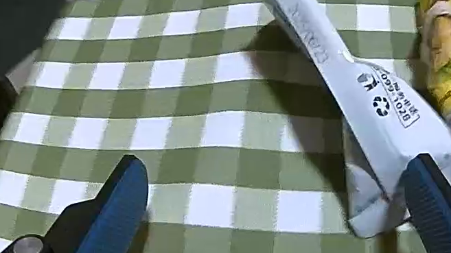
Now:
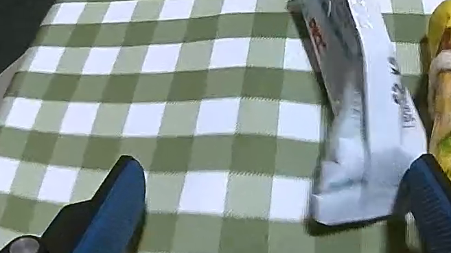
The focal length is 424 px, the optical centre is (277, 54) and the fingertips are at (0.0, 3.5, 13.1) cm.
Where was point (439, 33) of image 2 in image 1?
out of view
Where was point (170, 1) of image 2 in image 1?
out of view
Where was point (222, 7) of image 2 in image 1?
out of view
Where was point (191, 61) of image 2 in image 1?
[208, 24]
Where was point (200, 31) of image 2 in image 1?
[215, 0]
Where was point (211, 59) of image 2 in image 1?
[226, 22]
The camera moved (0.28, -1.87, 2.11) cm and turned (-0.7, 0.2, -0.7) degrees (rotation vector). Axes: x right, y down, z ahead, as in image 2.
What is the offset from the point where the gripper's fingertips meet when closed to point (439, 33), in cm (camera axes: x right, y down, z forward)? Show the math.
Match in image 1: out of view, so can't triangulate
Estimated depth ~ 14.0 cm
Right of the camera ~ 5.6 cm
Down from the camera ~ -0.7 cm
From the fingertips = (right, down, depth) - fingertips = (5.6, -0.7, 14.0) - (0.0, 3.5, 13.1) = (5.6, -4.2, 0.9) cm
Would the fingertips close on that exact spot? no
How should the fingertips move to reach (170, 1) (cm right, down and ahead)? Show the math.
Match in image 1: out of view, so can't triangulate
Estimated depth ~ 18.8 cm
Right of the camera ~ -4.9 cm
Down from the camera ~ -2.4 cm
From the fingertips = (right, down, depth) - fingertips = (-4.9, -2.4, 18.8) - (0.0, 3.5, 13.1) = (-4.9, -5.9, 5.7) cm
Would the fingertips close on that exact spot? no
